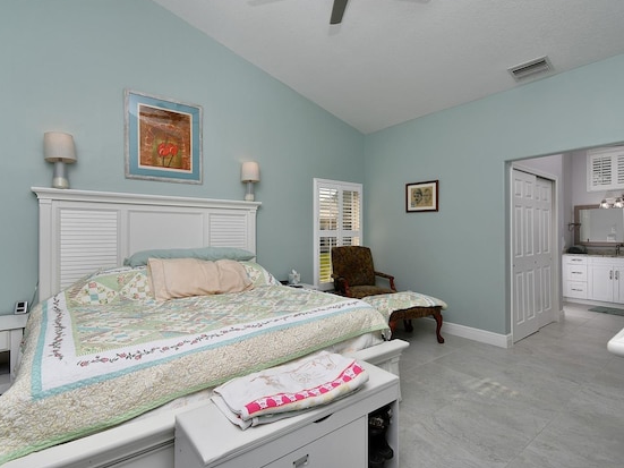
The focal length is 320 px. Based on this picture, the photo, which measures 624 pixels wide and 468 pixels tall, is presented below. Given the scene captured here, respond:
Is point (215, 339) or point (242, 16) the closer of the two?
point (215, 339)

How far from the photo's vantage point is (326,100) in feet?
13.9

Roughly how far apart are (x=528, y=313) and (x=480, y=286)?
0.82m

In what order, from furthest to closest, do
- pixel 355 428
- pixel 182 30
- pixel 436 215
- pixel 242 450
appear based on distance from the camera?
pixel 436 215, pixel 182 30, pixel 355 428, pixel 242 450

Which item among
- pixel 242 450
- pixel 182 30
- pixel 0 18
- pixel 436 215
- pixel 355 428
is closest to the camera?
pixel 242 450

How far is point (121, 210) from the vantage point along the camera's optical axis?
9.76ft

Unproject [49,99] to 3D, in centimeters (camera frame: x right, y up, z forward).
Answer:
(-221, 114, 269)

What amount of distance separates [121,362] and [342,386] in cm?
88

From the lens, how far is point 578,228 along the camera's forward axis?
19.7ft

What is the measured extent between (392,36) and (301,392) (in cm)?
315

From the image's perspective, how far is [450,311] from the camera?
394 cm

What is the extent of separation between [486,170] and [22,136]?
176 inches

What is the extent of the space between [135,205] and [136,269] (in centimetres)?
73

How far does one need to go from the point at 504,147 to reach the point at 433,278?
1743 mm

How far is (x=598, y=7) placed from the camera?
91.1 inches

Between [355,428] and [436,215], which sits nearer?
[355,428]

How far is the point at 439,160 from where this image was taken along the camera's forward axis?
402 cm

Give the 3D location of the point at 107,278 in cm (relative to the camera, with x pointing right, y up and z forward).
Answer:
(-158, -34, 246)

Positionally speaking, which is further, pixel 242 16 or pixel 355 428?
pixel 242 16

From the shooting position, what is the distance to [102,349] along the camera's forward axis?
4.33 feet

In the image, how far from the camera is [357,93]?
13.0 feet

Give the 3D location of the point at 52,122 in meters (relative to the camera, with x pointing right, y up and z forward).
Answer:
(-2.20, 0.94, 2.71)

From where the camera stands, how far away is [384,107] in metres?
4.15
